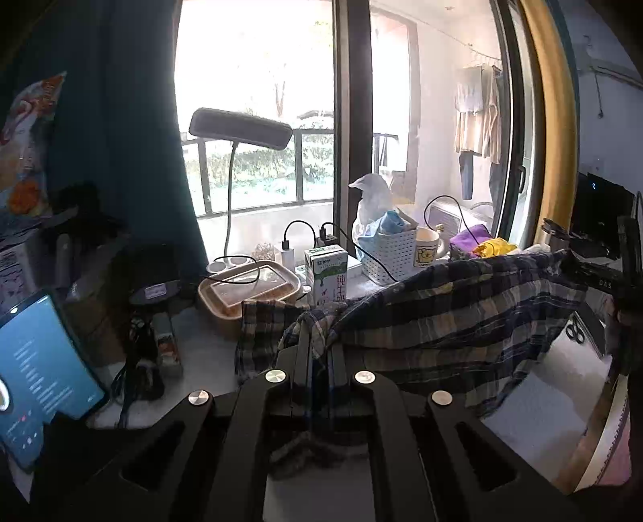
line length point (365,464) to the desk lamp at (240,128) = 17 in.
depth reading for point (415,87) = 68 in.
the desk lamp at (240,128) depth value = 12 in.
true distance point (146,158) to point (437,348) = 16 in.
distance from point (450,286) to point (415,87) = 96 in.
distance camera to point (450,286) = 5 in.
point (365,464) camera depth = 7 in.
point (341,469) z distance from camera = 7 in.
